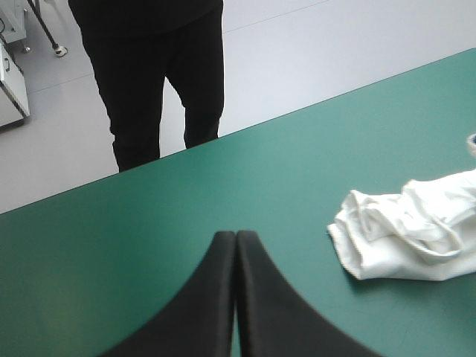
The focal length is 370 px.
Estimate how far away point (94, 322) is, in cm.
54.5
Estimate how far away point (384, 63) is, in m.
2.100
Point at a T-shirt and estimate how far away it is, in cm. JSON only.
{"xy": [410, 234], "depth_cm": 50.8}
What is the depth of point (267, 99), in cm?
201.7
